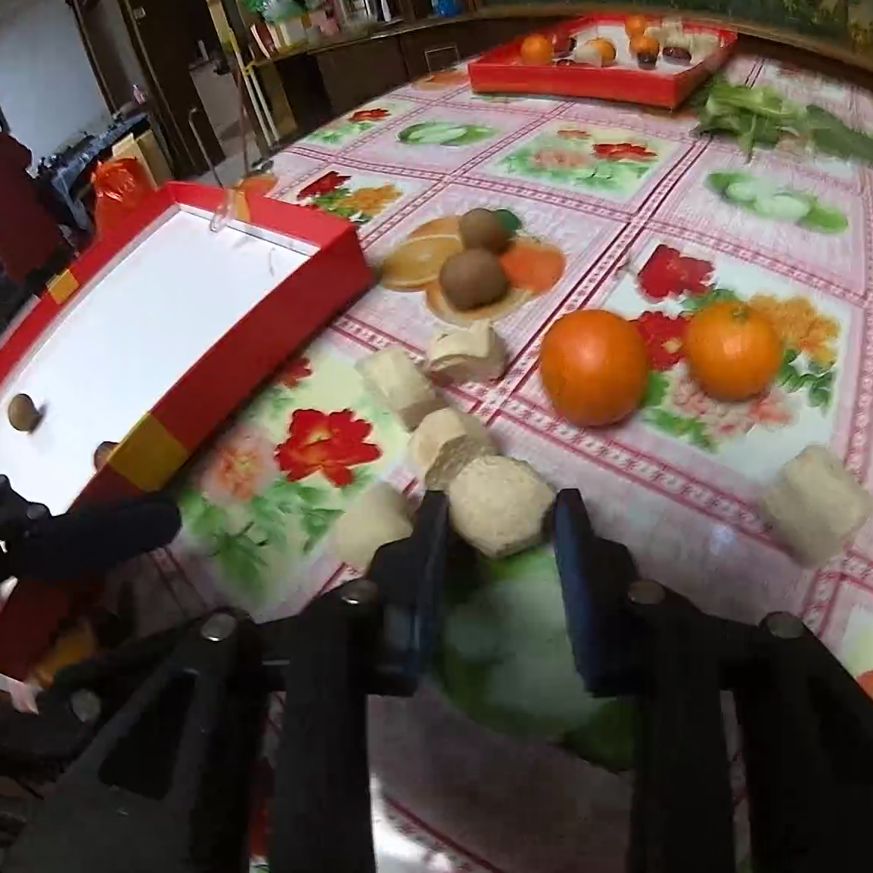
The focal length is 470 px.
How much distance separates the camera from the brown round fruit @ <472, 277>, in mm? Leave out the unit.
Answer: 176
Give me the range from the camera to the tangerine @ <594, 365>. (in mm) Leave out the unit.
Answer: 126
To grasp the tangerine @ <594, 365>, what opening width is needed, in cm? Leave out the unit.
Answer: 3.2
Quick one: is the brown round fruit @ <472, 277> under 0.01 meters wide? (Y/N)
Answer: N
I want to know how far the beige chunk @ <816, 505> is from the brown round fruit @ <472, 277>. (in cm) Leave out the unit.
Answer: 14.1
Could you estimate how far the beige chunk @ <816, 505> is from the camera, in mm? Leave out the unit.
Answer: 95
